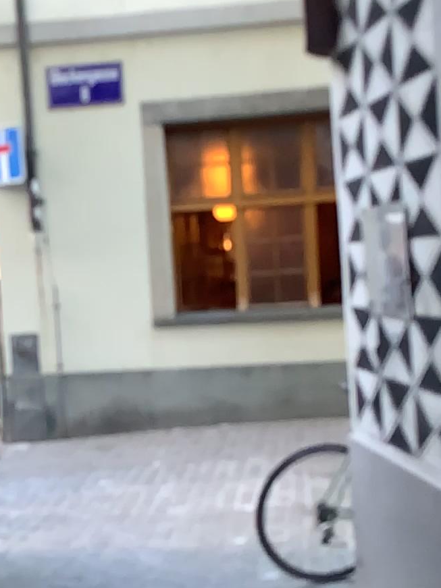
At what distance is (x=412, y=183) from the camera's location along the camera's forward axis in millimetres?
3719

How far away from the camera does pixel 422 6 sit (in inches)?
137

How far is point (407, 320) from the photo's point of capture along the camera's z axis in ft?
12.8

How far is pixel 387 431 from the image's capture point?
4213mm
